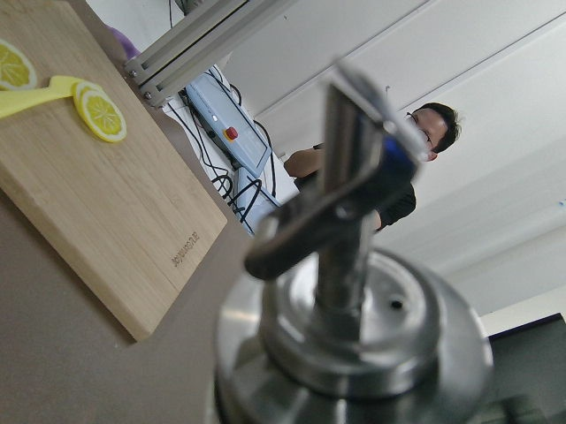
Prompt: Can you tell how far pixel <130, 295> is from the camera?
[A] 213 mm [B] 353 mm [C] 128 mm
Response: [B] 353 mm

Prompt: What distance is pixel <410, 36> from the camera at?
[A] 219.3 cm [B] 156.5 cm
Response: [A] 219.3 cm

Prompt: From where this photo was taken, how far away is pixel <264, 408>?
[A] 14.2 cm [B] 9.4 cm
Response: [A] 14.2 cm

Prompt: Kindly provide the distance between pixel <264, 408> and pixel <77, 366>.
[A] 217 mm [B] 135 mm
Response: [A] 217 mm

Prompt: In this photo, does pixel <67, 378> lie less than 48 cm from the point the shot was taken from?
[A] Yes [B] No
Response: [A] Yes

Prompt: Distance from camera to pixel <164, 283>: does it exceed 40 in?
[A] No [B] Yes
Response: [A] No

